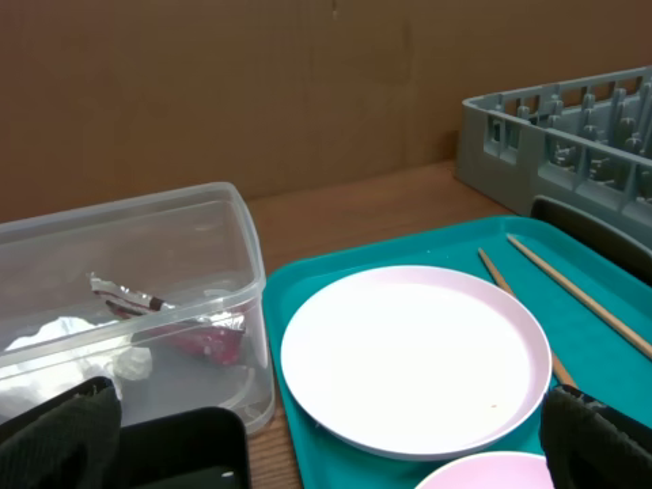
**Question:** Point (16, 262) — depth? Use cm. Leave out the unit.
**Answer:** 36.6

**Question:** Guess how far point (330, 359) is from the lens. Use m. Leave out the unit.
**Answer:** 0.328

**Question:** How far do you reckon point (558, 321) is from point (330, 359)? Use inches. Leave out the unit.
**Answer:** 7.2

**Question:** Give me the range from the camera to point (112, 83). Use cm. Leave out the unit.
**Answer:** 51.0

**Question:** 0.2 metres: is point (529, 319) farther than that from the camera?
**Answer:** Yes

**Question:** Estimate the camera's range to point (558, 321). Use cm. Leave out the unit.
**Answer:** 34.5

